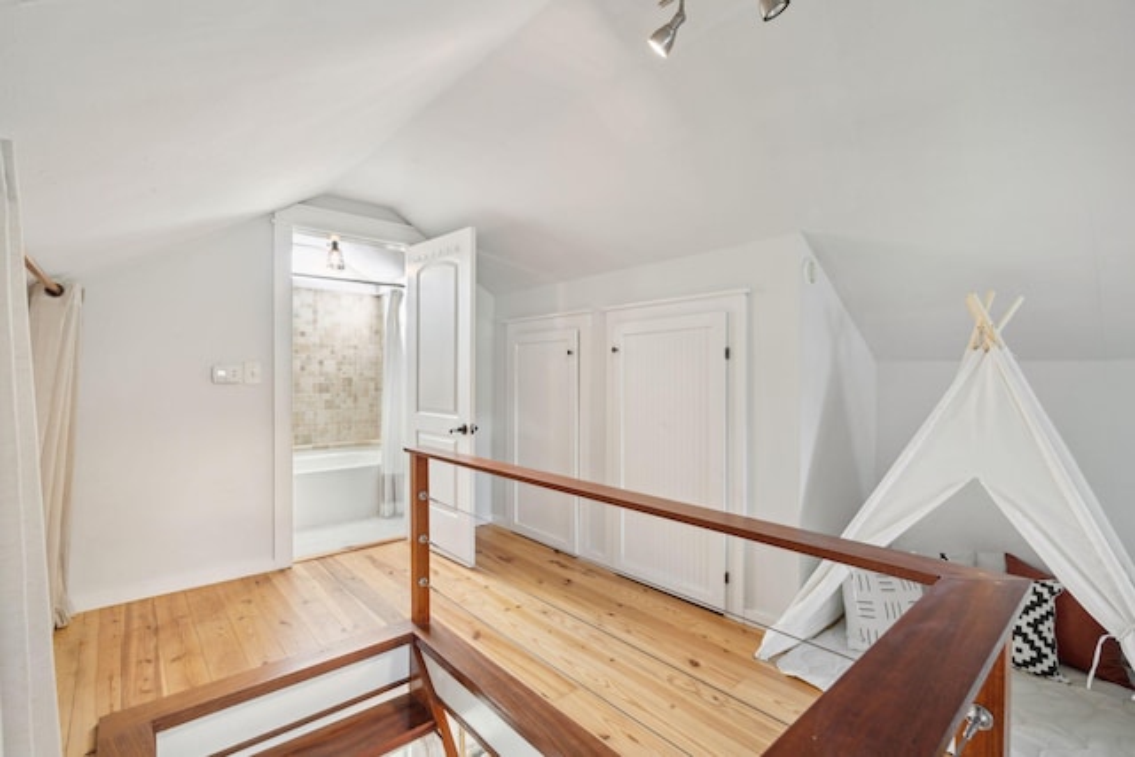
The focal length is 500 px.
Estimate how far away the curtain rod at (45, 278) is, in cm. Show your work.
Edges: (24, 259), (63, 293)
Actual span ≈ 22.6 cm
Apparent span = √((63 - 24)² + (293 - 259)²) = 52 px
Depth = focal length × actual span / apparent span = 500 × 22.6 / 52 = 217.3 cm
